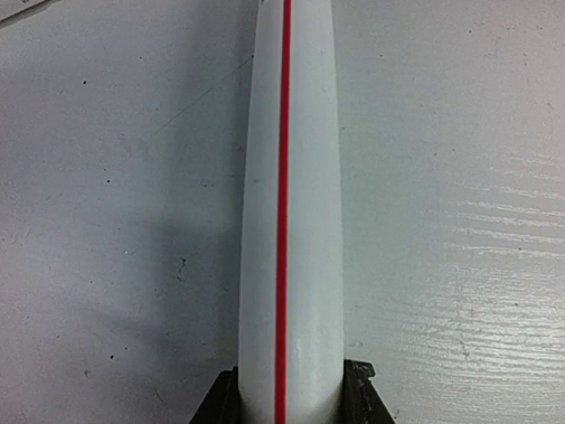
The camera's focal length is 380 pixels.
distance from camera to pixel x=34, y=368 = 11.4 centimeters.
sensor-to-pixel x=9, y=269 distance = 12.8 centimeters.
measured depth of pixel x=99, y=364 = 11.0 centimeters.
